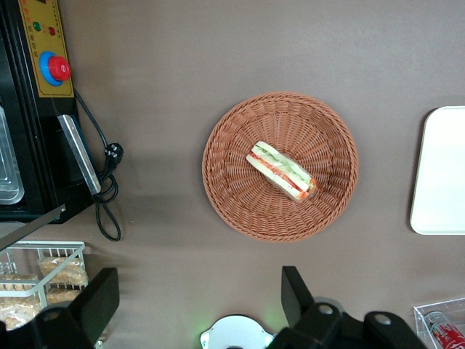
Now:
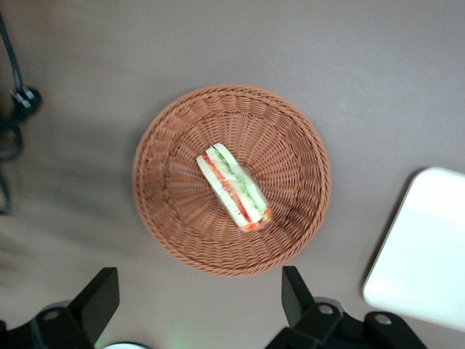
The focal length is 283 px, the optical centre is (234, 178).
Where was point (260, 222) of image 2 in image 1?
[308, 190]
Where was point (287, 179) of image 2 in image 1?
[320, 152]
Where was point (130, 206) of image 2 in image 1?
[205, 209]
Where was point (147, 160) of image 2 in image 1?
[211, 169]
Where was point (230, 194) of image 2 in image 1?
[280, 176]
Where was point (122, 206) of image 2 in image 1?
[199, 211]
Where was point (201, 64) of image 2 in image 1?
[229, 86]
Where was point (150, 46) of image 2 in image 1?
[188, 86]
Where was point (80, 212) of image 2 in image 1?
[169, 224]
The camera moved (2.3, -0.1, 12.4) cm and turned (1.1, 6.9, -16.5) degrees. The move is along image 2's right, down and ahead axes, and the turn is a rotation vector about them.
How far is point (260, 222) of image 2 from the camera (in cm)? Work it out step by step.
In image 1: (308, 190)
Lens distortion: small
With the camera's turn undone = (308, 190) rotated by (-1.1, -6.9, 16.5) degrees = (266, 210)
Disparity in y = 210 - 222 = -12 px
Pixels from centre = 210 - 178 = 32 px
Depth = (focal length * move down - pixels from centre * move ahead) / disparity = (283 * (-0.1) - 32 * 12.4) / (-12) = (-28.3 - 396.8) / (-12) = -425.1 / (-12) = 35.4 cm
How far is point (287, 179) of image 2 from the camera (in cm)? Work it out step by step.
In image 1: (320, 152)
Lens distortion: small
With the camera's turn undone = (320, 152) rotated by (-1.1, -6.9, 16.5) degrees = (287, 178)
Disparity in y = 178 - 179 = -1 px, too small to triangulate
Estimated depth: about 44.9 cm
